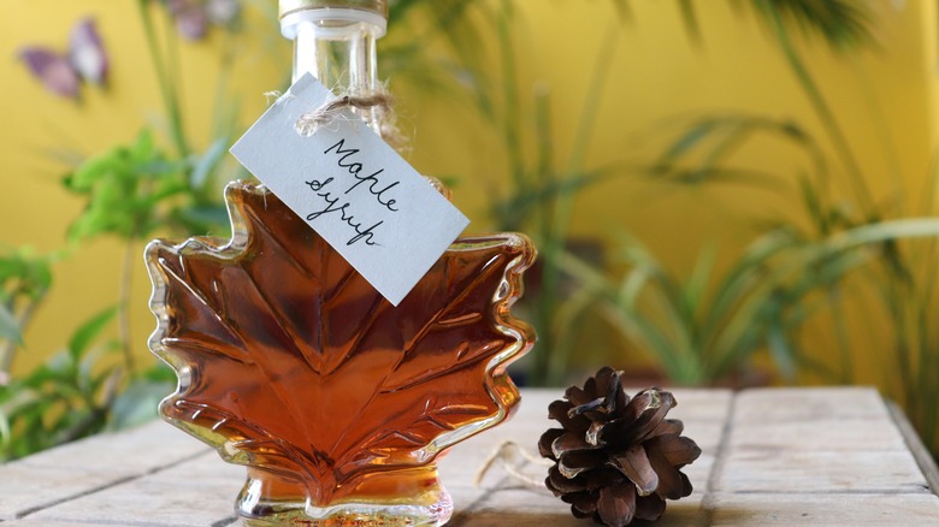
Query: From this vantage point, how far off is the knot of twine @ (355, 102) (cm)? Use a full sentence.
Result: From the lens, the knot of twine @ (355, 102) is about 42.0 centimetres away.
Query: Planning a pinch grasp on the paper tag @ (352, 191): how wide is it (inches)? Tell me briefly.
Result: In reality, the paper tag @ (352, 191) is 1.1 inches wide.
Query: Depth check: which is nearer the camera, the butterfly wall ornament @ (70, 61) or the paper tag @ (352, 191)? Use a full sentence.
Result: Checking the butterfly wall ornament @ (70, 61) against the paper tag @ (352, 191), the one with less depth is the paper tag.
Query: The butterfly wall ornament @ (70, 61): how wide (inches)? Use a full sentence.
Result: From the image, the width of the butterfly wall ornament @ (70, 61) is estimated at 2.8 inches.
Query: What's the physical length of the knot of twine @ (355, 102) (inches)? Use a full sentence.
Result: Along its longest axis, the knot of twine @ (355, 102) measures 1.0 inches.
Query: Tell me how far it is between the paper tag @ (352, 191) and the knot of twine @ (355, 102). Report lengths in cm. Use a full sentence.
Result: The distance from the paper tag @ (352, 191) to the knot of twine @ (355, 102) is 2.4 centimetres.
